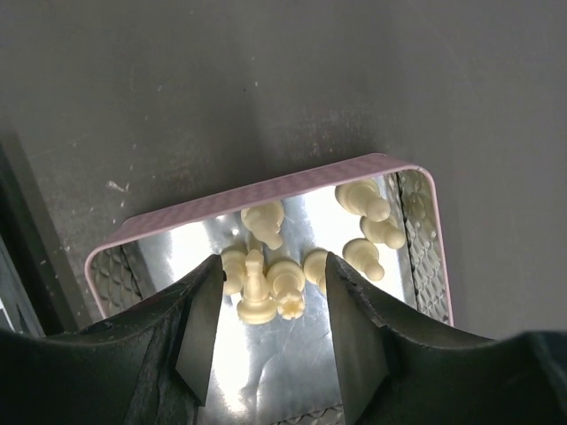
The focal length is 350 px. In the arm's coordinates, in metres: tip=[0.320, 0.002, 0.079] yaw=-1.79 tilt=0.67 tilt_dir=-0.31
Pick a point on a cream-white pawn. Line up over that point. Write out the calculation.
Cream-white pawn: pixel (361, 254)
Where the gripper would land: (271, 245)
Offset right in the image: about 0.054 m
Offset up in the image: about -0.014 m
Image right, in the arm's axes = (cos(yaw), sin(yaw)) = (cos(-1.79), sin(-1.79)) = (-0.217, -0.976)
Image up, in the arm's axes = (-sin(yaw), cos(yaw)) = (0.976, -0.217)
Move = offset right * image right + offset up * image up = 0.054 * (-0.217, -0.976) + (-0.014) * (0.976, -0.217) = (-0.025, -0.050) m
Goal = tip + move = (0.320, 0.002) + (-0.025, -0.050) = (0.295, -0.048) m
Length of the move = sqrt((-0.025)^2 + (-0.050)^2) = 0.056 m
Lined up already (within 0.02 m)? 0.056 >= 0.02, so no
